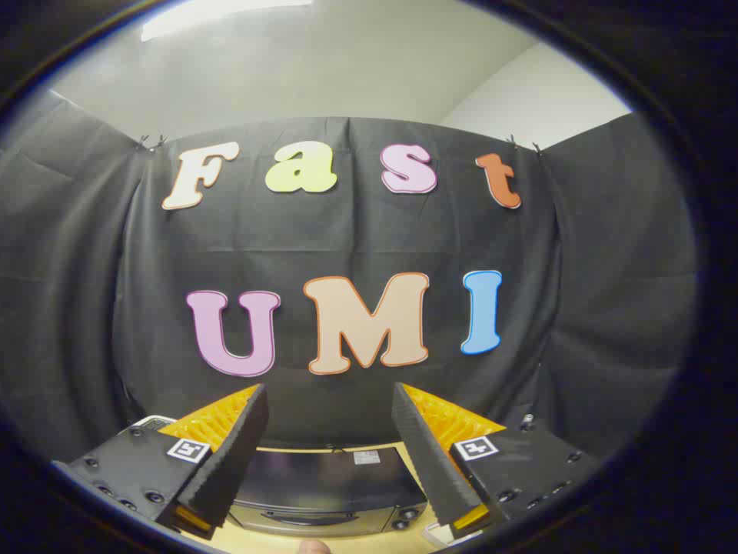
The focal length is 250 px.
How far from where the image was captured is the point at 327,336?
2.096ft

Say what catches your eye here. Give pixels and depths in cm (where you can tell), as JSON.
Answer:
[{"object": "light wooden table", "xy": [410, 530]}, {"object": "toaster oven", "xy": [322, 485]}, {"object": "black cloth wall", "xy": [330, 254], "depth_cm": 68.2}]

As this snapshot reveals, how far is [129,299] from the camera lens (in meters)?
0.552

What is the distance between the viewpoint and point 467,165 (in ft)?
2.793

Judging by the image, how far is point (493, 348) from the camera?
2.440ft

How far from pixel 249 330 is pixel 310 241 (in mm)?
331

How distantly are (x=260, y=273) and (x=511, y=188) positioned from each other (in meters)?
1.032

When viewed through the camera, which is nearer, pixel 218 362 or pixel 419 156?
pixel 218 362

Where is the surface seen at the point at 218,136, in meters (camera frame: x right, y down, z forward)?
(-0.571, -0.664, 0.724)

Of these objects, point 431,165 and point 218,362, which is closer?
point 218,362

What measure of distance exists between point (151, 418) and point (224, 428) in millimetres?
726

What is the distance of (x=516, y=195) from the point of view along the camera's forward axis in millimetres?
881

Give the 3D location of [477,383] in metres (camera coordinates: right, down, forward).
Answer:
(0.379, 0.399, 0.721)

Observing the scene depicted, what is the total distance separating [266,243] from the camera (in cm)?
66.4

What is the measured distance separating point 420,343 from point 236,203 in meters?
0.737

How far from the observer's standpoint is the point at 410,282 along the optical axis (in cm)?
70.3

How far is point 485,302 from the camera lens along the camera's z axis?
75.4 cm
